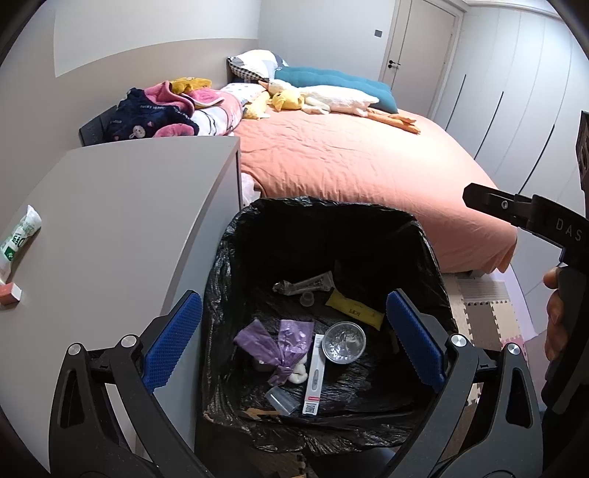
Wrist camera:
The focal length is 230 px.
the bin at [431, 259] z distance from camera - 33.1 centimeters
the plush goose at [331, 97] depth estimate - 131.8 centimeters
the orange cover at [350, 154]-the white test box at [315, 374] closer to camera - the white test box
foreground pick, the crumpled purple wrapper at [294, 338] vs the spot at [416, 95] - the crumpled purple wrapper at [294, 338]
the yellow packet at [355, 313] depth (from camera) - 47.0 centimeters
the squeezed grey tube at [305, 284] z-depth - 51.1 centimeters
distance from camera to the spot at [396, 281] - 40.8 centimeters
